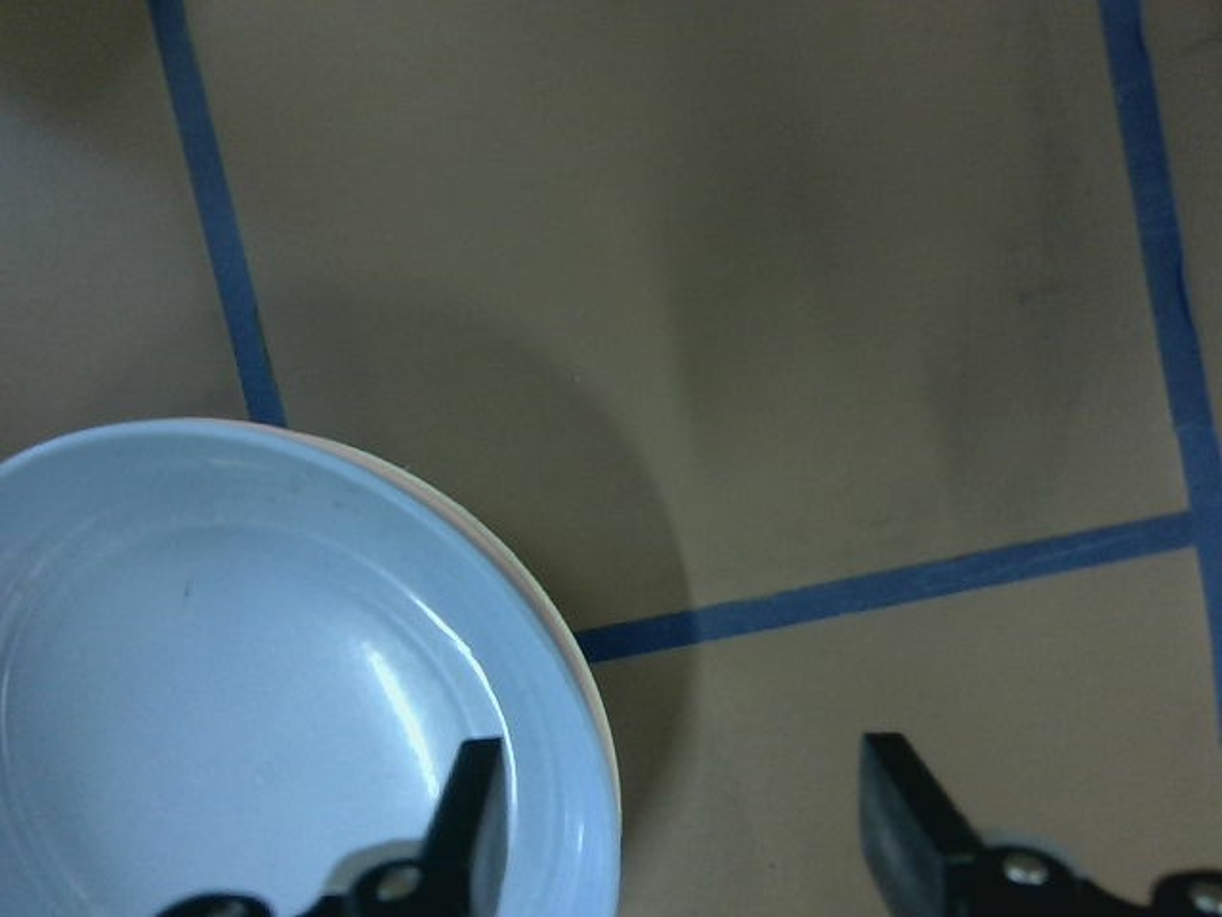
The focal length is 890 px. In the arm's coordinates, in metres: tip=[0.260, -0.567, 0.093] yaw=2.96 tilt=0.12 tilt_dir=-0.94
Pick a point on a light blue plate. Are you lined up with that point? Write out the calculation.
Light blue plate: pixel (256, 648)
Going straight down, the gripper lands at: (685, 654)
Gap right in the picture ~ -0.121 m
Gap up in the picture ~ 0.003 m
Picture right, in the arm's axes = (cos(yaw), sin(yaw)) = (cos(2.96), sin(2.96)) = (-0.984, 0.181)
Picture up, in the arm's axes = (-sin(yaw), cos(yaw)) = (-0.181, -0.984)
Move = gap right * picture right + gap up * picture up = -0.121 * (-0.984, 0.181) + 0.003 * (-0.181, -0.984) = (0.119, -0.025) m
New position = tip + move = (0.260, -0.567) + (0.119, -0.025) = (0.379, -0.592) m
Distance to move = sqrt(0.119**2 + (-0.025)**2) = 0.122 m
Lined up (within 0.02 m)? 0.122 >= 0.02, so no
